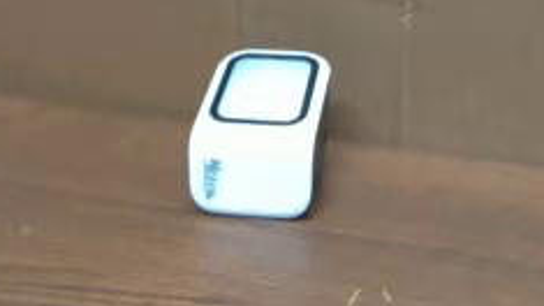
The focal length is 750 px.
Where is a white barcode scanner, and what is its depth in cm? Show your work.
Location: (258, 135)
Opposite edges: (196, 126), (323, 139)
Span in the image = sqrt((323 - 196)^2 + (139 - 126)^2) = 128 px
True span: about 9.1 cm
Distance = focal length * true span / span in the image = 750 * 9.1 / 128 = 53.3 cm
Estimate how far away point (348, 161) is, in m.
0.64
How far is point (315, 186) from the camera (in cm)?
55.6
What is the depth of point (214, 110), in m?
0.55
